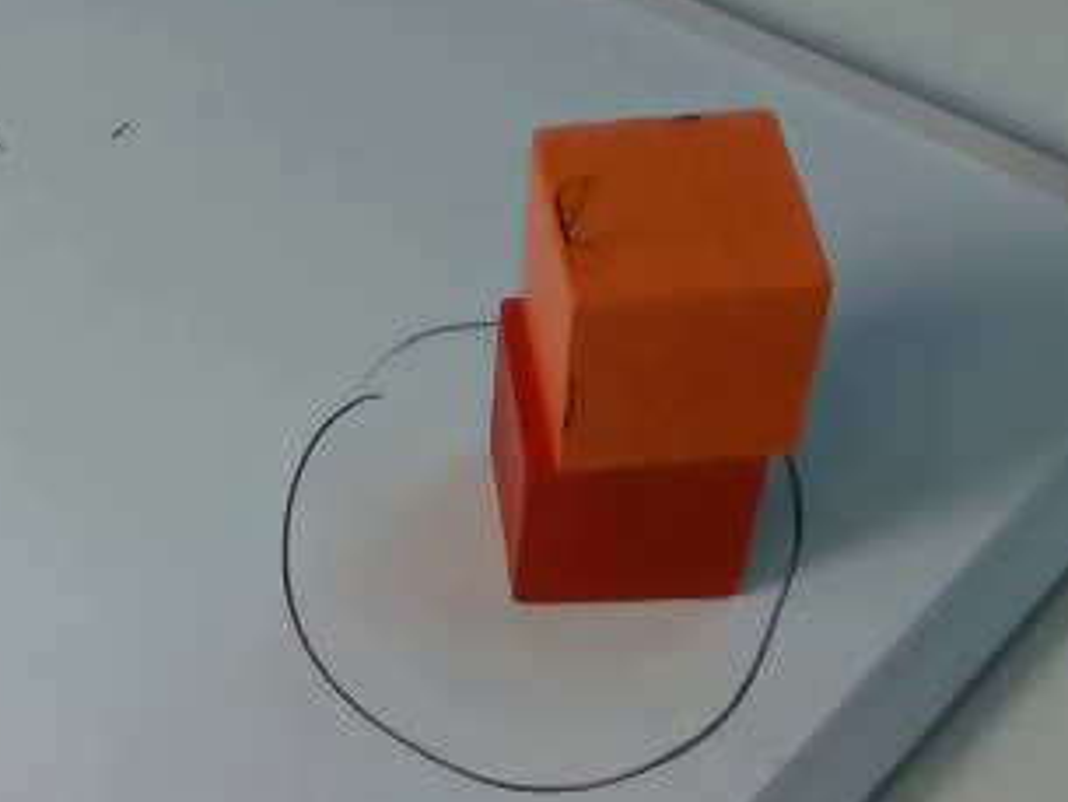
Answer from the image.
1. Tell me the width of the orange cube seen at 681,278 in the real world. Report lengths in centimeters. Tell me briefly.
Looks like 6.3 centimeters.
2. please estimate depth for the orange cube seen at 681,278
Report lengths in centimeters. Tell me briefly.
I'd say 41.4 centimeters.
